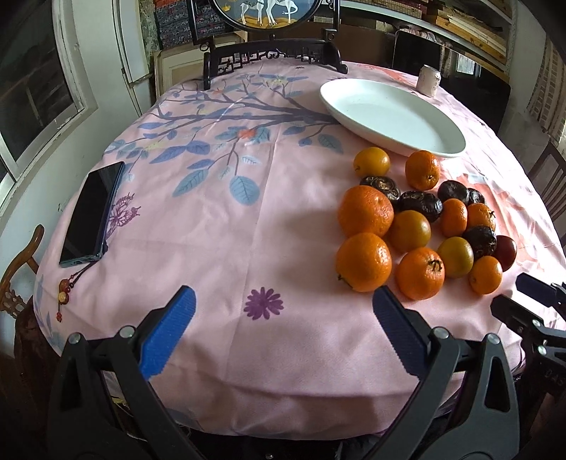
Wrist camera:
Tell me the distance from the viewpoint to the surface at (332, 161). 0.236 m
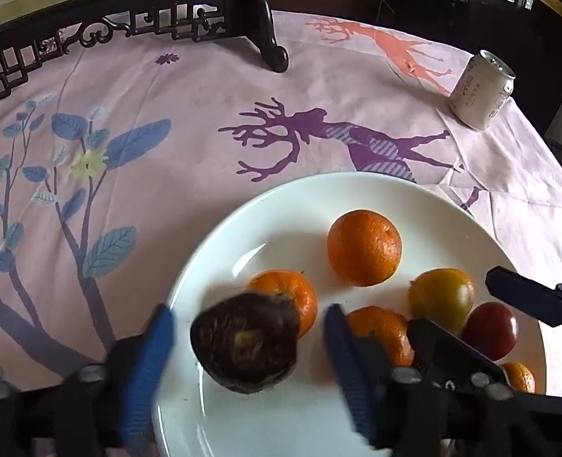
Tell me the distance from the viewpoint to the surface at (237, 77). 0.316 m
